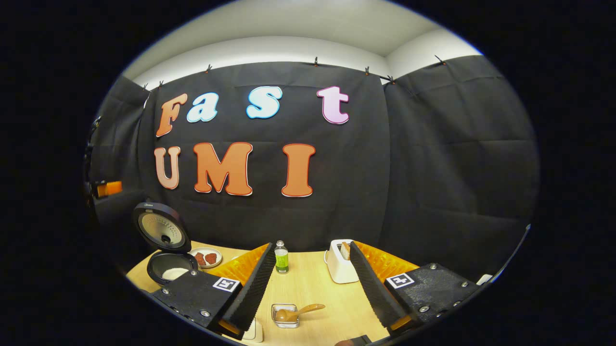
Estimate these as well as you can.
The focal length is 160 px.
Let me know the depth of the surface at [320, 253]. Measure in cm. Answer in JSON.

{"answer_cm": 79.3}

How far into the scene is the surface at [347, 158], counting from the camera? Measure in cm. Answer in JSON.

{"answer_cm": 86.9}

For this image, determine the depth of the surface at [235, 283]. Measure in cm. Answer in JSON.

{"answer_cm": 6.3}

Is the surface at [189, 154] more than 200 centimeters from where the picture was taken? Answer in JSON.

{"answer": false}

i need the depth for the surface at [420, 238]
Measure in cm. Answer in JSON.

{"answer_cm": 60.9}

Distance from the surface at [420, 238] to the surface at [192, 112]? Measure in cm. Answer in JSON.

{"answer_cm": 158.6}

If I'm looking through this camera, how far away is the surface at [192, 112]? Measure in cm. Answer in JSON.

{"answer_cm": 68.9}

